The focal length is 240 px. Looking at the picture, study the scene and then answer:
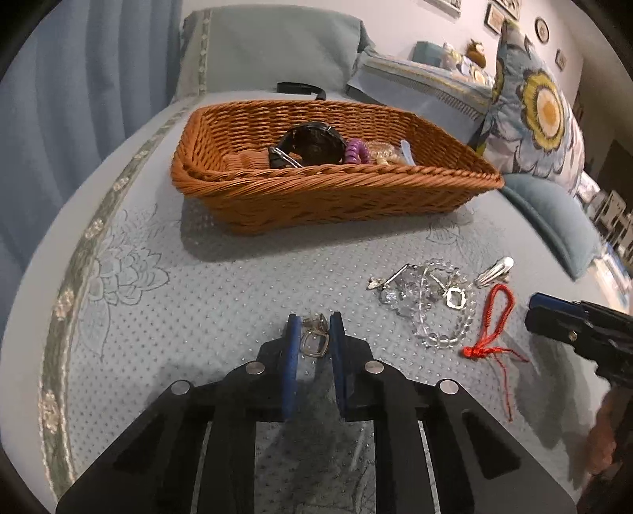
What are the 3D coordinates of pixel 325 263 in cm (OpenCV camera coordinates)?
(0.6, 0.1, 16.0)

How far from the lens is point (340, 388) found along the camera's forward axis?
0.07m

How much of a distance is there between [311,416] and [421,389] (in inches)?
2.18

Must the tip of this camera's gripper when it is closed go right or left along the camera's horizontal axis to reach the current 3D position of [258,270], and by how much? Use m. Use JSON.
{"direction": "left", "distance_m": 0.036}

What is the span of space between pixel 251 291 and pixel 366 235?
3.83 inches

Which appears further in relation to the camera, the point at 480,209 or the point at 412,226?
the point at 480,209

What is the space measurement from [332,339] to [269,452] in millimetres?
61

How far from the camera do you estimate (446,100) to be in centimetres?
45.7

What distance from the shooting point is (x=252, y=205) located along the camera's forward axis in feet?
0.44

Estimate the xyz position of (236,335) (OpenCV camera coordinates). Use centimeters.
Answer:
(-4.2, 3.9, 11.9)

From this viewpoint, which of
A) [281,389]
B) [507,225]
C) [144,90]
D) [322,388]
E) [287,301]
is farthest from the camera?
[144,90]

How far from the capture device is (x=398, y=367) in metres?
0.12

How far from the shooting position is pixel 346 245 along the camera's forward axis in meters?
0.17

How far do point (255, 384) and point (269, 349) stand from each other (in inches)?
0.84

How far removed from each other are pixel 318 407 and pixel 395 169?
0.452 feet

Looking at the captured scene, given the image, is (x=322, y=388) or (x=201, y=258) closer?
(x=322, y=388)

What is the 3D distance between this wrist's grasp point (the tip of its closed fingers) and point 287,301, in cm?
2.1

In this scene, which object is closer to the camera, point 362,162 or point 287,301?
point 287,301

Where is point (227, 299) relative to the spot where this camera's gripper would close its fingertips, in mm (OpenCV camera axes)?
(-51, -13, 3)

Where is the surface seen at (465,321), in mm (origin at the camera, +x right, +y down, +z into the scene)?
(101, 40, 139)

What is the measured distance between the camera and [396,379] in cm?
7.1

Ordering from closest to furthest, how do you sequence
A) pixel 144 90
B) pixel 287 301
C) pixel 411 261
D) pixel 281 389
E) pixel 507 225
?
pixel 281 389 → pixel 287 301 → pixel 411 261 → pixel 507 225 → pixel 144 90

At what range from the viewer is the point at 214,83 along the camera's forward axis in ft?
2.38

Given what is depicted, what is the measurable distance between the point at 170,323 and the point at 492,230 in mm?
316

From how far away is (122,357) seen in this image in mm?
96

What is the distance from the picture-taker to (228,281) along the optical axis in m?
0.14

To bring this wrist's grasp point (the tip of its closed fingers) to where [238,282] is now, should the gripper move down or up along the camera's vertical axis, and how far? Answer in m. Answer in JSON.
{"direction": "up", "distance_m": 0.022}
